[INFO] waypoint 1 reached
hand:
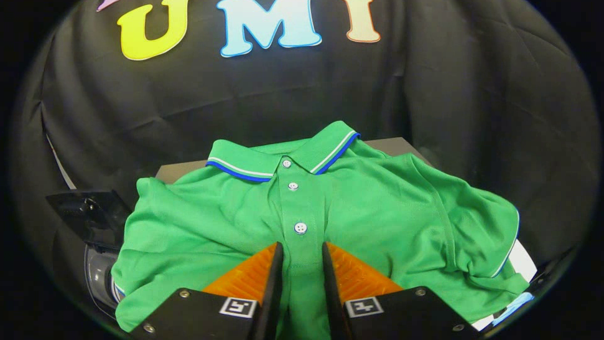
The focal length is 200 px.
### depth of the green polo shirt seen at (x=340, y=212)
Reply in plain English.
The depth is 6.8 in.

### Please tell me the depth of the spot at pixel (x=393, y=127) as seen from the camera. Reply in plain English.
Roughly 35.7 in from the viewpoint.

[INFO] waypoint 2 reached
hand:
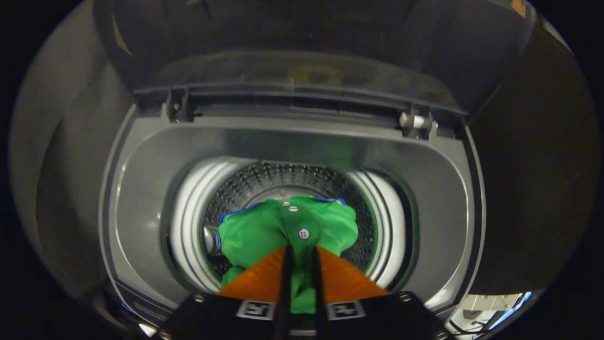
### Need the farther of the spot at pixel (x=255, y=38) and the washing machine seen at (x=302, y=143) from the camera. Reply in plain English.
The washing machine seen at (x=302, y=143) sits farther back.

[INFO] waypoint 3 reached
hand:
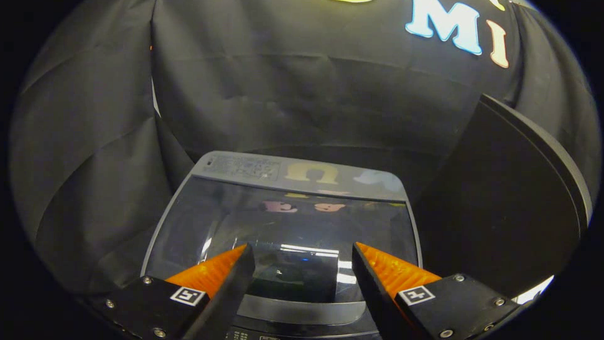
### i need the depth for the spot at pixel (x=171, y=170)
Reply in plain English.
Around 19.0 in.

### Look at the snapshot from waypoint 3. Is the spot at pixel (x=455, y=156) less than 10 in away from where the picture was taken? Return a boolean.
False

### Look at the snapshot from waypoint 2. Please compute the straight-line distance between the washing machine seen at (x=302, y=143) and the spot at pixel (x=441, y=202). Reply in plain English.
It comes to 6.3 in.

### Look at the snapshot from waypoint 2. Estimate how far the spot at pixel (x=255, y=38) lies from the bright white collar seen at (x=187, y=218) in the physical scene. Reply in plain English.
Somewhere around 8.8 in.

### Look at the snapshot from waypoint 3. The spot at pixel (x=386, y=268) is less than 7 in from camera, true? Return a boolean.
True

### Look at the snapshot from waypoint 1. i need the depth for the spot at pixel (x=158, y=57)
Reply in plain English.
19.2 in from the camera.

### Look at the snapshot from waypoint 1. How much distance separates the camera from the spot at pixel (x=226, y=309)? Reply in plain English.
2.4 in.

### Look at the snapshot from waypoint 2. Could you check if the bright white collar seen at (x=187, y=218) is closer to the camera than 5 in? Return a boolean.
False

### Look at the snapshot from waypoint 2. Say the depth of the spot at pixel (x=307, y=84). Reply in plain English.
Looks like 6.0 in.

